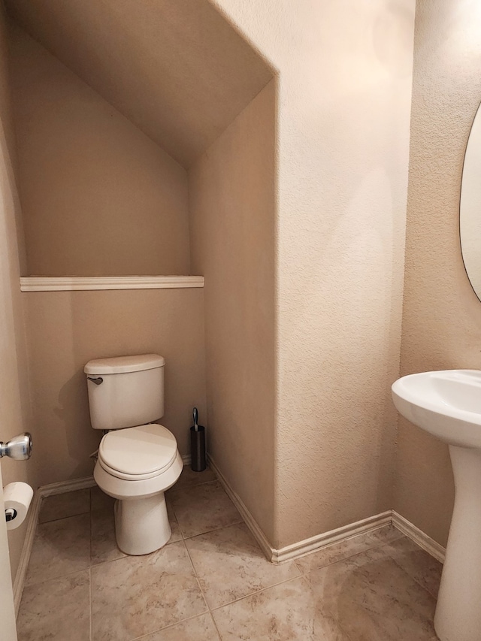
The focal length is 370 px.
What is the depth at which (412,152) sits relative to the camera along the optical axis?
150 centimetres

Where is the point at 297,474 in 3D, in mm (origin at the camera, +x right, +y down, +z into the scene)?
(226, 615, 1459)

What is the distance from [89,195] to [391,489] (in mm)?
2275

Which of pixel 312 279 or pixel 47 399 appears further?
pixel 47 399

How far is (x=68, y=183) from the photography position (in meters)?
2.13

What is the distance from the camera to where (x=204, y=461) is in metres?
2.21

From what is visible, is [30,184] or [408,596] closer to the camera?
[408,596]

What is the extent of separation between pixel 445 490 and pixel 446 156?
1290 millimetres

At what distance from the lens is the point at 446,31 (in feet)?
4.38

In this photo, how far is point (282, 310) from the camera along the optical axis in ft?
4.41

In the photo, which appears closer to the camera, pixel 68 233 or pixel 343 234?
pixel 343 234

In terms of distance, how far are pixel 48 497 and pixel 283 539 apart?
1.29 m

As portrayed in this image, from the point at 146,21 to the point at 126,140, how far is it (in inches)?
37.4

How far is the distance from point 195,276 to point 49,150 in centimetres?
108

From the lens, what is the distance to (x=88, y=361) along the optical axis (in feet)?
6.46

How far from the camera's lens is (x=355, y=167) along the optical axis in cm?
141

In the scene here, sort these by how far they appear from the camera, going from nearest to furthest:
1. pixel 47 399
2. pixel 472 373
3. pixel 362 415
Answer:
pixel 472 373, pixel 362 415, pixel 47 399

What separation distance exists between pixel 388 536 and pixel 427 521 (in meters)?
0.20

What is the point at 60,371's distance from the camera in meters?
1.93

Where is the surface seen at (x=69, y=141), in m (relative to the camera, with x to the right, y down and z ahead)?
(-0.99, -1.03, 2.11)

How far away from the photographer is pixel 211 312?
206 centimetres

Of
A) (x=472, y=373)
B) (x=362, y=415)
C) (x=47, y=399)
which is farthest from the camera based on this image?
(x=47, y=399)

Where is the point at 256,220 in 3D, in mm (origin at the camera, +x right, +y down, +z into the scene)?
(64, -393, 1437)
